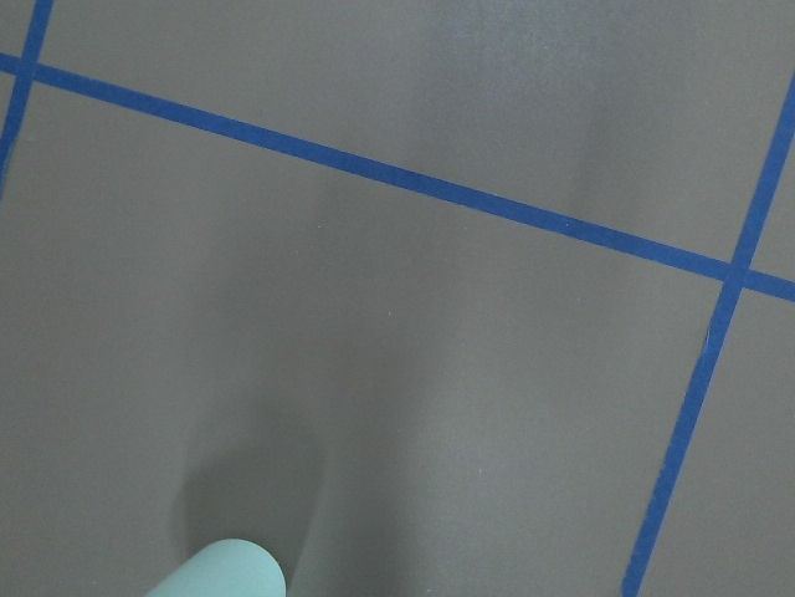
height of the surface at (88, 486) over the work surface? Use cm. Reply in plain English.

Its height is 0.0 centimetres.

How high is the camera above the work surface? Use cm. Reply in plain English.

It's 31.2 centimetres up.

